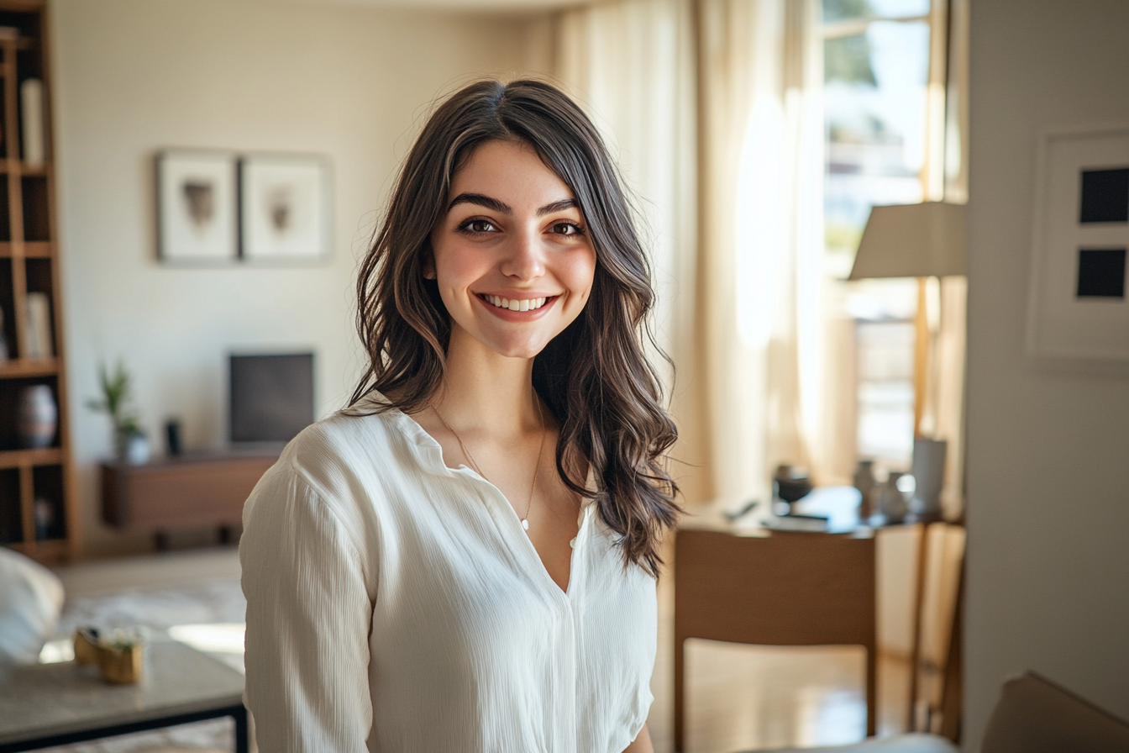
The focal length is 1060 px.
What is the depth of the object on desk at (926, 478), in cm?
317.0
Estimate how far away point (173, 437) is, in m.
5.59
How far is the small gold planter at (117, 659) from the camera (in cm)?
250.6
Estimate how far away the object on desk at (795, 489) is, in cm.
317.8
